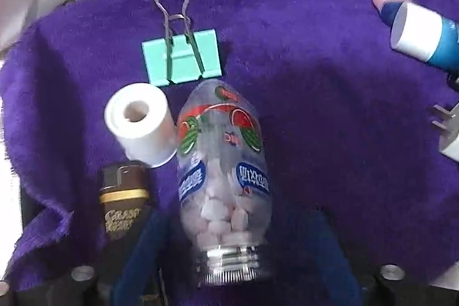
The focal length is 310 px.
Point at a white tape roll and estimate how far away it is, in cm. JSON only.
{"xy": [137, 117], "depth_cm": 13.5}
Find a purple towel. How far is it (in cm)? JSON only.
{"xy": [343, 105], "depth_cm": 16.8}
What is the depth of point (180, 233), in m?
0.13
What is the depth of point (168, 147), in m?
0.14
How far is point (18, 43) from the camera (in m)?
0.15
